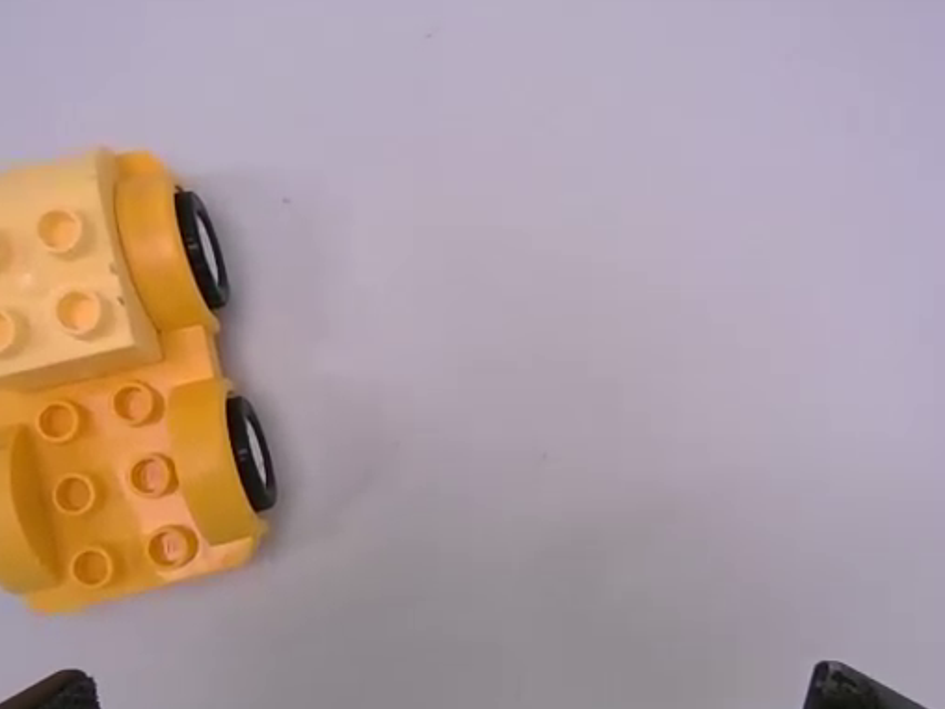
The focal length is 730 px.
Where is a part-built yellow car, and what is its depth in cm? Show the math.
Position in the image: (106, 481)
Edge pixels: (38, 165), (141, 592)
Apparent size = √((141 - 38)² + (592 - 165)²) = 439 px
True size ≈ 9.0 cm
Distance from the camera = focal length × true size / apparent size = 730 × 9.0 / 439 = 15.0 cm
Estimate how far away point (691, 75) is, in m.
0.191
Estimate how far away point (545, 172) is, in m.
0.187
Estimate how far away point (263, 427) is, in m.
0.178
